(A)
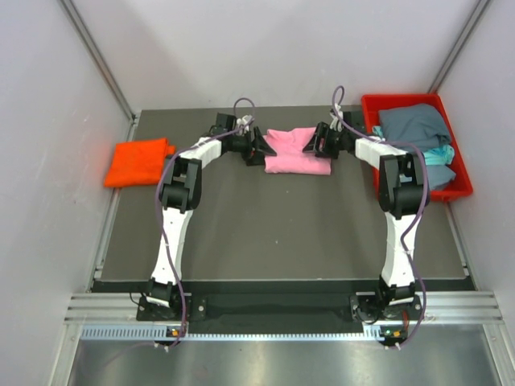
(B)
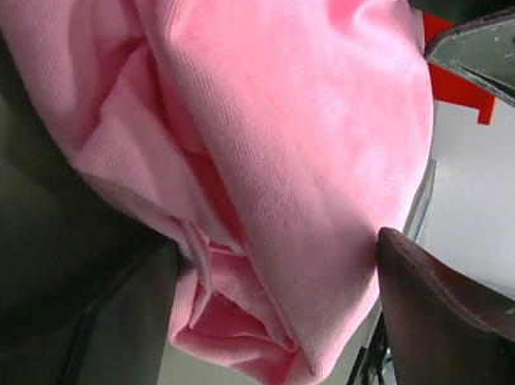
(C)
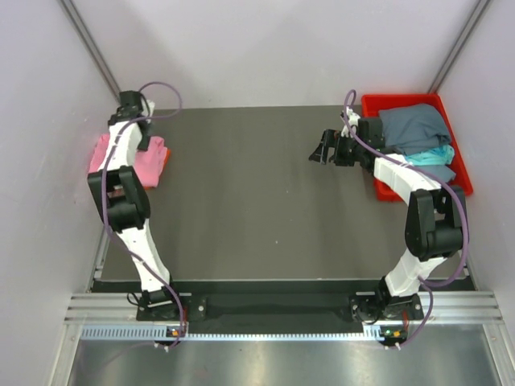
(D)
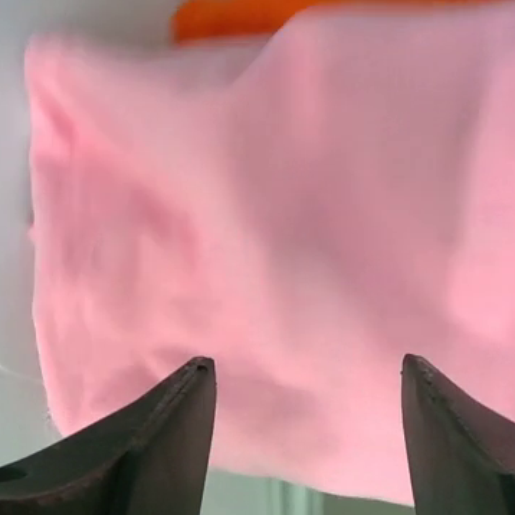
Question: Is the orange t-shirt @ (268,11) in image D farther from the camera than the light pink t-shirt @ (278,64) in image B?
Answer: Yes

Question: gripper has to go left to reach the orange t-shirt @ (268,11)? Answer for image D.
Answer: Yes

